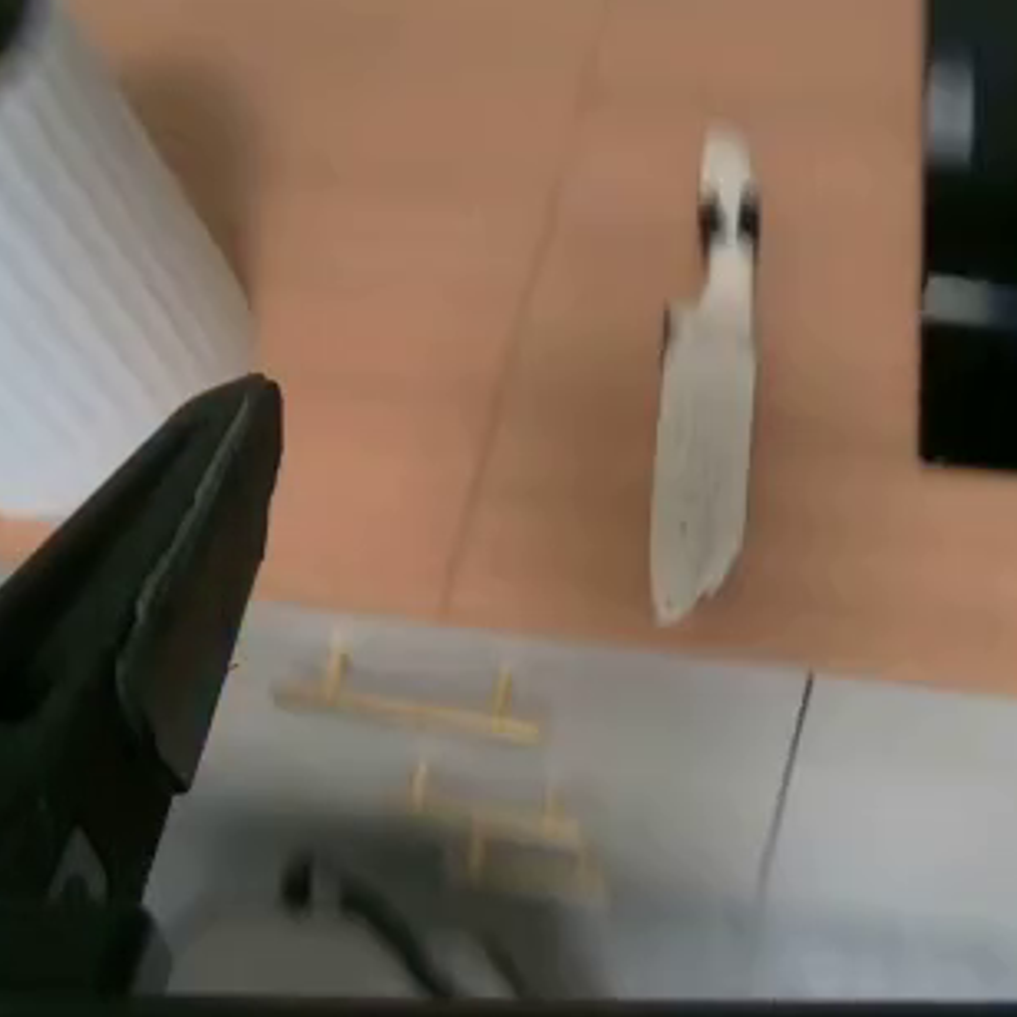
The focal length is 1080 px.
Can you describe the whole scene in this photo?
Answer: A brown wood-look countertop sits above pale grey cabinet fronts with gold bar handles. A long, whitish object lies on the counter, with a white ribbed object on the left and a glossy black item on the right. A dark gripper finger comes in from the left edge.
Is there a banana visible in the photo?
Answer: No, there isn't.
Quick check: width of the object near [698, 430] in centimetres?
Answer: about 4.0 cm
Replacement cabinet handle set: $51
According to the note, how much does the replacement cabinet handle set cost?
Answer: The set costs $51.
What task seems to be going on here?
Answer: A gripper seems to be moving over a counter, perhaps to pick something up.
